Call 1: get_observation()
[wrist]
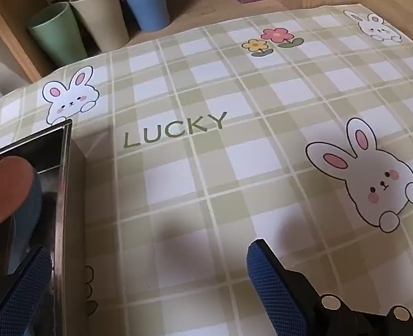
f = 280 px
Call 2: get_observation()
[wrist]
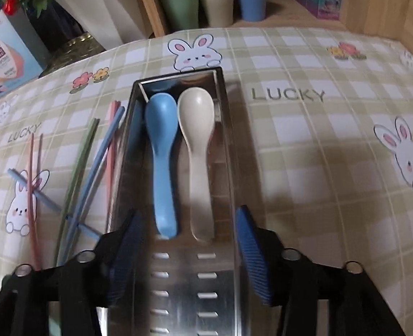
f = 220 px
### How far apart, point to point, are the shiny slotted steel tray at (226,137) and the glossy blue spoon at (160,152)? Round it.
0.07 m

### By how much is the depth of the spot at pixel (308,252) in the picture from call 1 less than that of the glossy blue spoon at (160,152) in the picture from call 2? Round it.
0.04 m

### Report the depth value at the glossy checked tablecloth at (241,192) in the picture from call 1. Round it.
0.19 m

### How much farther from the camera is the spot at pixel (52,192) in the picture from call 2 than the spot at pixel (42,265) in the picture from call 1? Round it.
0.12 m

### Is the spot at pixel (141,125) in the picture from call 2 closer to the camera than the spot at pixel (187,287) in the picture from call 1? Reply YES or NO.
NO

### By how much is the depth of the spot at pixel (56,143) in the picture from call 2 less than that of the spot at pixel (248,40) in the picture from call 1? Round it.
0.06 m

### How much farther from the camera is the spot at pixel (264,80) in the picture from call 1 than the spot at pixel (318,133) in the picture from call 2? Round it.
0.06 m

